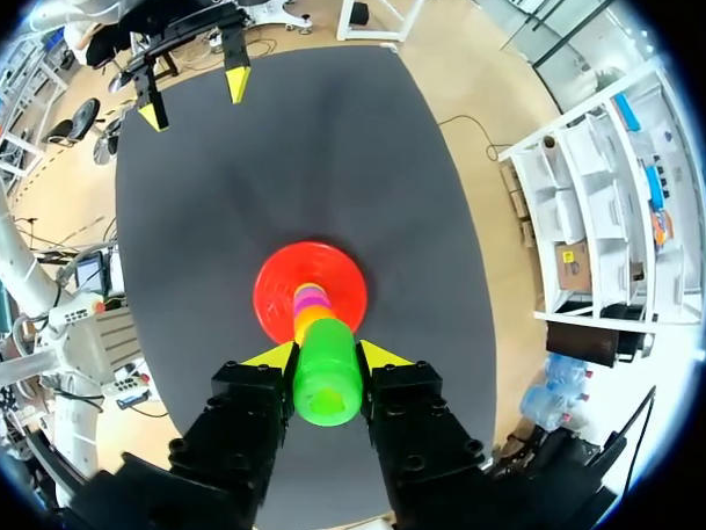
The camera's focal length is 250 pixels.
Q: For this image, is point (290, 190) less than 31 inches away from the camera? Return a boolean.
A: True
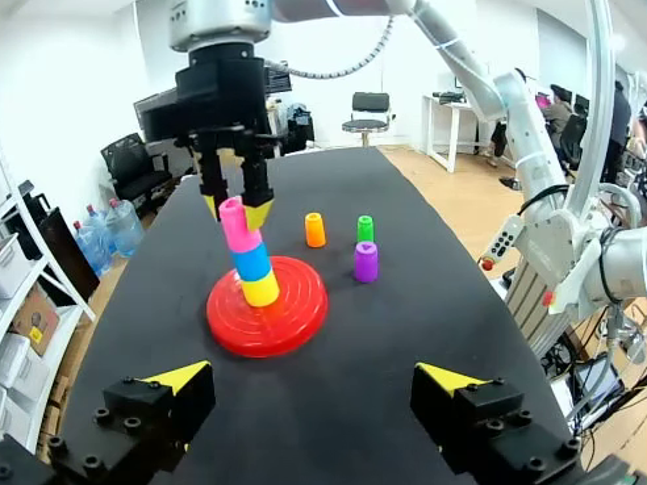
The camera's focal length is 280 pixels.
Q: For this image, is point (387, 329) less than 7.6 inches away from the camera? Return a boolean.
A: False
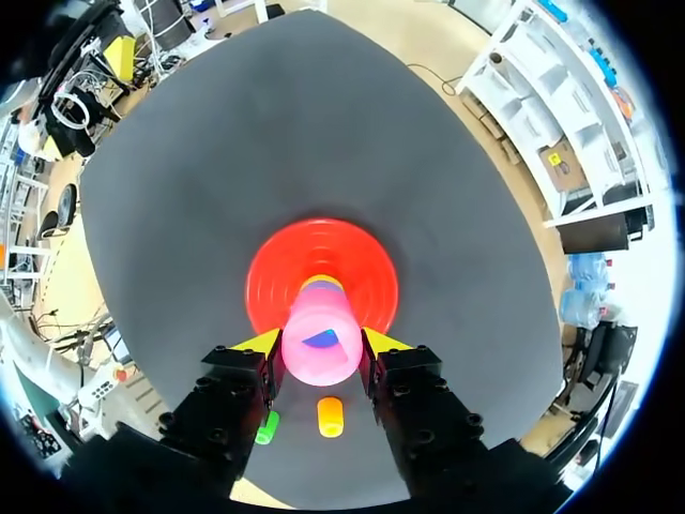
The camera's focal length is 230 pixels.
Q: For this image, is point (320, 437) less than 5 inches away from the camera? Return a boolean.
A: False
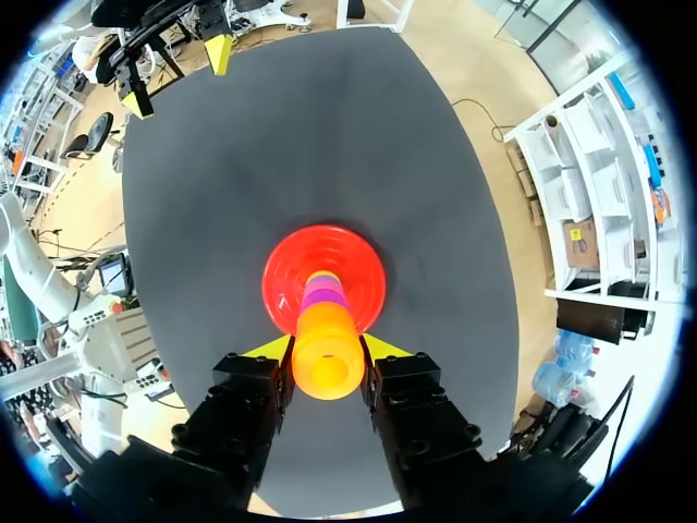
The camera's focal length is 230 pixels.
Q: For this image, is point (410, 271) less than 5.3 inches away from the camera? Return a boolean.
A: False
